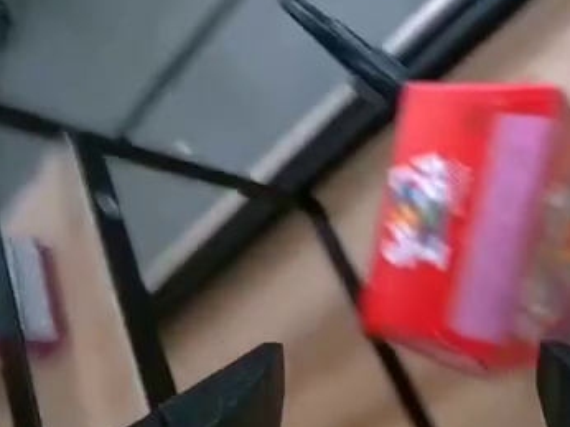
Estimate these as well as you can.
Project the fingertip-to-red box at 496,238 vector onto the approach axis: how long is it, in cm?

The red box at 496,238: 3.3 cm.

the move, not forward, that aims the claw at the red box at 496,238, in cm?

Move the gripper 2.2 cm right and 1.6 cm up.

